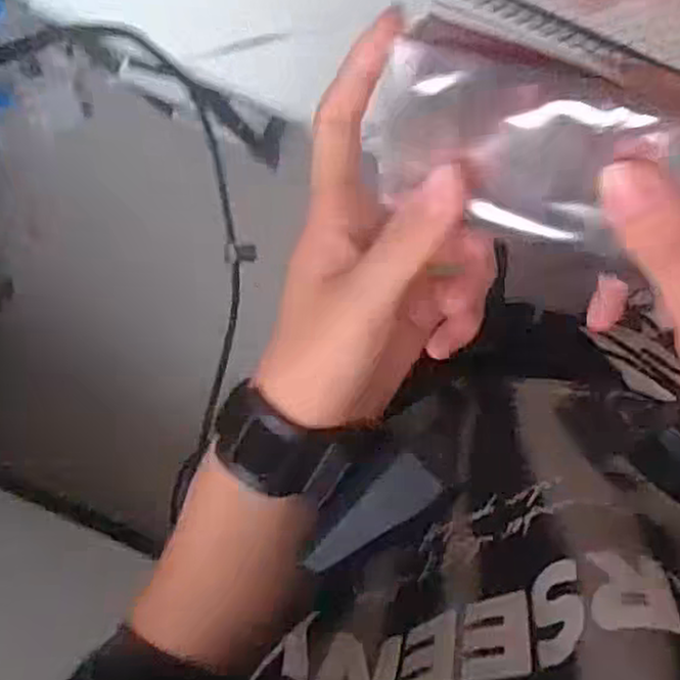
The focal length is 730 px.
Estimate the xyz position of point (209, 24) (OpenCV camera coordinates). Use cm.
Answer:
(-12.6, -30.6, 73.3)

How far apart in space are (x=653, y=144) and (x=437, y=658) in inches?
7.90

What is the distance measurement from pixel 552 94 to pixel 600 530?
16.5cm

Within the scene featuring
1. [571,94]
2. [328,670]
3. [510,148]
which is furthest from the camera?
[328,670]

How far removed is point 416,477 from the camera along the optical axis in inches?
10.97

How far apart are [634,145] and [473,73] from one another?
0.162 ft

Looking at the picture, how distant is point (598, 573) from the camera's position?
0.846 ft

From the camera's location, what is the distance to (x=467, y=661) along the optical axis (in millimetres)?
268

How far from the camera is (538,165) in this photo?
22.5cm

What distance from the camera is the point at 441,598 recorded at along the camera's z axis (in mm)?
310

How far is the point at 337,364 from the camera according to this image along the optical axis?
10.64 inches

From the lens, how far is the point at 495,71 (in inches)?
8.13

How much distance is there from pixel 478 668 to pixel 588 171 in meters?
0.18

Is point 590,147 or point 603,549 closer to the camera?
point 590,147

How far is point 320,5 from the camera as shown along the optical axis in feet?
2.49

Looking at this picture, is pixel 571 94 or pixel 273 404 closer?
pixel 571 94

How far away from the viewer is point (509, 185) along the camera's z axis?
0.24 m

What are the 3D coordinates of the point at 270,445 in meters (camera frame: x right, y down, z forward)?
(-0.027, 0.043, 0.292)

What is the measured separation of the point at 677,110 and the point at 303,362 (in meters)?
0.15

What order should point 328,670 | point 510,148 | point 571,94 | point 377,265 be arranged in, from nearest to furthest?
point 571,94, point 510,148, point 377,265, point 328,670

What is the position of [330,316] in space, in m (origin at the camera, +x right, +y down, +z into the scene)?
(-0.003, -0.008, 0.270)

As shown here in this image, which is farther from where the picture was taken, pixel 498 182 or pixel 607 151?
pixel 498 182

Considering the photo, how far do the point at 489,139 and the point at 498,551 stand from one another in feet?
0.58
